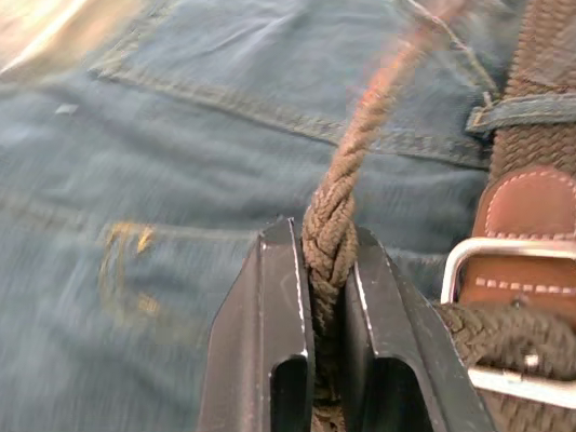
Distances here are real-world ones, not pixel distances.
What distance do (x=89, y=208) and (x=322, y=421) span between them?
14.0cm

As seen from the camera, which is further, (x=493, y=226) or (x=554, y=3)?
(x=554, y=3)

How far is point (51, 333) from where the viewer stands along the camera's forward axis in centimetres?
14.8

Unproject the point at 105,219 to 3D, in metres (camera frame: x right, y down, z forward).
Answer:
(-0.075, 0.001, 0.172)

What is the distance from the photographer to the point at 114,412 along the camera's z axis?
0.443 feet

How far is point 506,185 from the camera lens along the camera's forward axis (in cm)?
15.0

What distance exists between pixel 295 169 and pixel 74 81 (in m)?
0.133

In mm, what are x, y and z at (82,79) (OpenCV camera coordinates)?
(-110, -73, 221)

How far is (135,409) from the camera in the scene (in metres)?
0.135

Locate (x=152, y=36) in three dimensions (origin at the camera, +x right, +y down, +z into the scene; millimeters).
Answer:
(-79, -105, 240)

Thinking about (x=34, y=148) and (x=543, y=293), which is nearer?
(x=543, y=293)

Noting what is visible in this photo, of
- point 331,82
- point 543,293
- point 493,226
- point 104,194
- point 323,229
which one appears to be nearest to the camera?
point 323,229

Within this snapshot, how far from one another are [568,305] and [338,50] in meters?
0.167

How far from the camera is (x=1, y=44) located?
9.45 inches

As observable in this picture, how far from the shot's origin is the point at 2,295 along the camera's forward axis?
0.156 m

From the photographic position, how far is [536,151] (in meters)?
0.157

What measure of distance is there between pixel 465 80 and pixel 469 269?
0.360 ft

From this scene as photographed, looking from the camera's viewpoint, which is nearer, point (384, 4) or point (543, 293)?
point (543, 293)

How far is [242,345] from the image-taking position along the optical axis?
0.060 metres

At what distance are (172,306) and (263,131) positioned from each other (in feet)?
0.299

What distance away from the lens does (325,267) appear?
72mm

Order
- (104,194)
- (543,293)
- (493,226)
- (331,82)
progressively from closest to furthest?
(543,293) < (493,226) < (104,194) < (331,82)

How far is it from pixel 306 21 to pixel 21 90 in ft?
0.527
